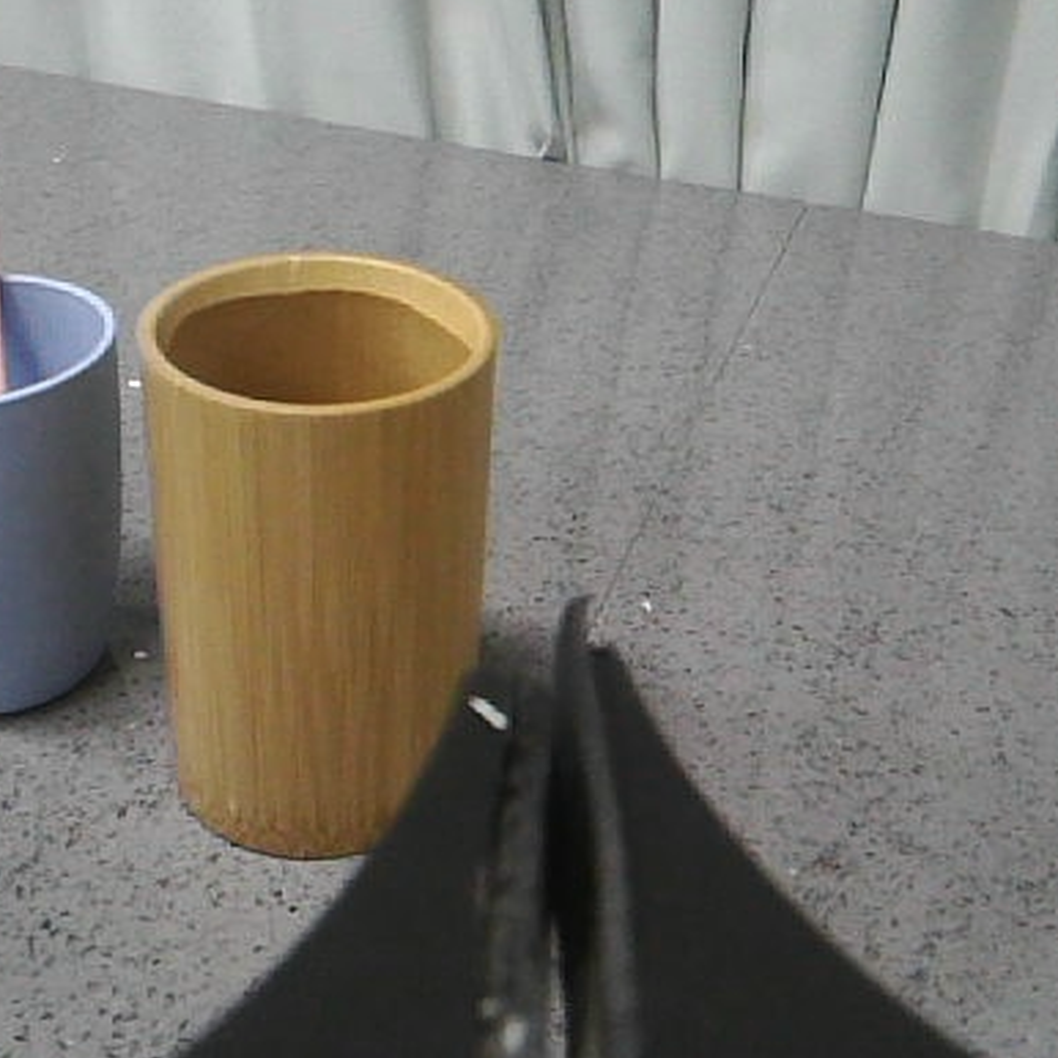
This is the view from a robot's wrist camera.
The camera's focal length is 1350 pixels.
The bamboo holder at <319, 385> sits 14.1 inches from the camera.
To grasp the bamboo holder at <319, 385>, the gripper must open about 3.0 inches.
